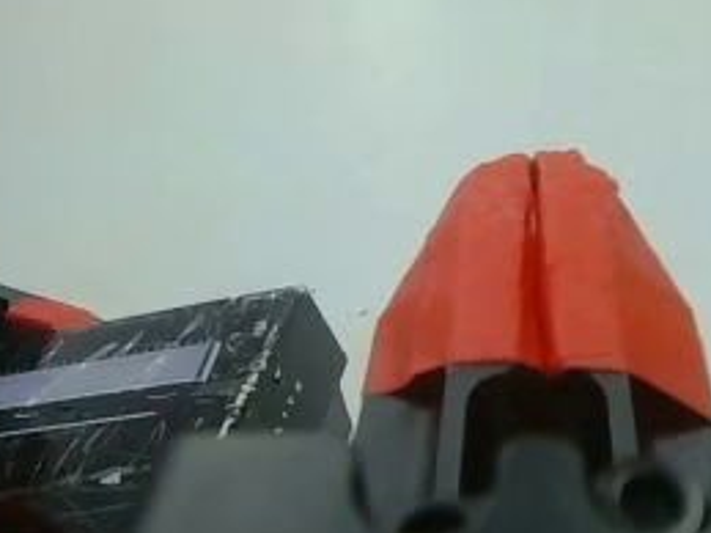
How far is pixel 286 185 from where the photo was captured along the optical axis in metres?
0.320

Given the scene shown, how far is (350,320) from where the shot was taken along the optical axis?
0.814 feet

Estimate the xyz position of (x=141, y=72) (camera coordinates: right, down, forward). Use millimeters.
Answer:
(-106, -99, 446)

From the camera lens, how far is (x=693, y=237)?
23.8 cm

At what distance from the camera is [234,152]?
35.2cm

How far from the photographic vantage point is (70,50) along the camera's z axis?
0.493 m

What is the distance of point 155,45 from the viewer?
47.6 cm

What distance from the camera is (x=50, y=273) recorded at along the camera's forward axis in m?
0.308

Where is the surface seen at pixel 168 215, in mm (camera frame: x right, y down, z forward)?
(-66, -19, 321)

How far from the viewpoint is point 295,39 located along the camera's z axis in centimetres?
44.0

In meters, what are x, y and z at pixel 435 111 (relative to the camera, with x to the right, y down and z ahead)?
(0.033, -0.065, 0.343)

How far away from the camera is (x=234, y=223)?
0.305 meters
